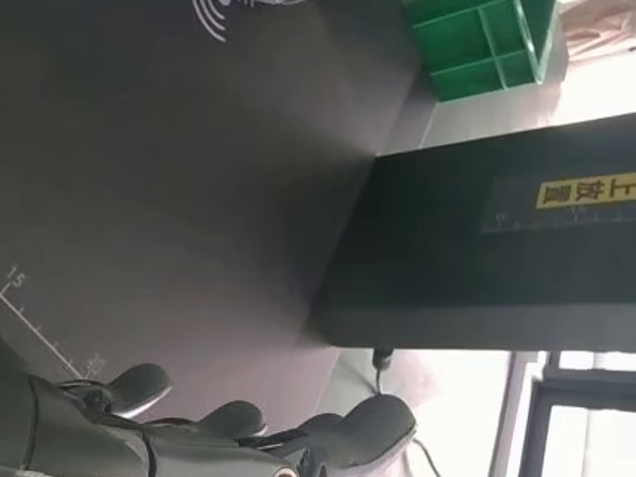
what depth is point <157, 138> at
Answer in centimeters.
approx. 28.4 centimeters

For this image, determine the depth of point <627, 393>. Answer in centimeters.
approx. 266.0 centimeters

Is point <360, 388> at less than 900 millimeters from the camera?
yes

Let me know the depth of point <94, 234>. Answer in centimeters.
approx. 24.8 centimeters

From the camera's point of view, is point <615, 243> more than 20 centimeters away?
yes

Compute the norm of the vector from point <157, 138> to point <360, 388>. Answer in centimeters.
approx. 27.2 centimeters

